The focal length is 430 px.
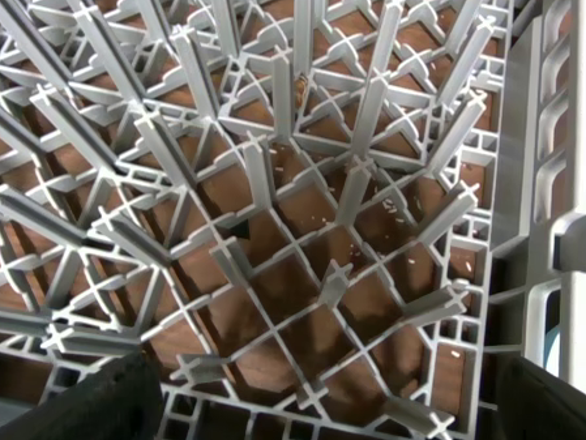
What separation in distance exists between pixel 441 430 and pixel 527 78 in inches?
9.27

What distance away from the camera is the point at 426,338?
25.4 cm

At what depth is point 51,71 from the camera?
0.298m

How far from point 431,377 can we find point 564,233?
0.373ft

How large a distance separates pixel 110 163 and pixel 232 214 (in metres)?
0.087

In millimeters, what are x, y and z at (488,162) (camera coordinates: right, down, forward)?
(142, -42, 297)

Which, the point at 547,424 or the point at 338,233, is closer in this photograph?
the point at 547,424

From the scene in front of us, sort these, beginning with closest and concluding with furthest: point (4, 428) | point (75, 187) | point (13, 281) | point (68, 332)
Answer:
point (4, 428) < point (68, 332) < point (13, 281) < point (75, 187)

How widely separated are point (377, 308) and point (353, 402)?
5.9cm

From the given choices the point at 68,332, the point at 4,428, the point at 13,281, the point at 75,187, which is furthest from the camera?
the point at 75,187

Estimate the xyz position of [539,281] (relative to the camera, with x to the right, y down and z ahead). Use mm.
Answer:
(126, 31, 205)

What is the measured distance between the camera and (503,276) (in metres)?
0.265

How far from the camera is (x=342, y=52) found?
1.050ft

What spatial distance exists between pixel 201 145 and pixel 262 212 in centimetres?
6.2

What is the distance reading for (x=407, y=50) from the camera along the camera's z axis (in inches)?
12.37

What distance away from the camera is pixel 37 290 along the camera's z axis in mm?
277

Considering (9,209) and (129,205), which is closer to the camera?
(9,209)

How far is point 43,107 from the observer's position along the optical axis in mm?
221

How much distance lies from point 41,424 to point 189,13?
13.36 inches

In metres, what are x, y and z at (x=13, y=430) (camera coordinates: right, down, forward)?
(-0.040, 0.030, 0.064)

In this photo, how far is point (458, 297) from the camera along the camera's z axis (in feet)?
0.591

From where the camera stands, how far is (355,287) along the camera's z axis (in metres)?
0.272

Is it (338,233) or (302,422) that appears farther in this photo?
(338,233)
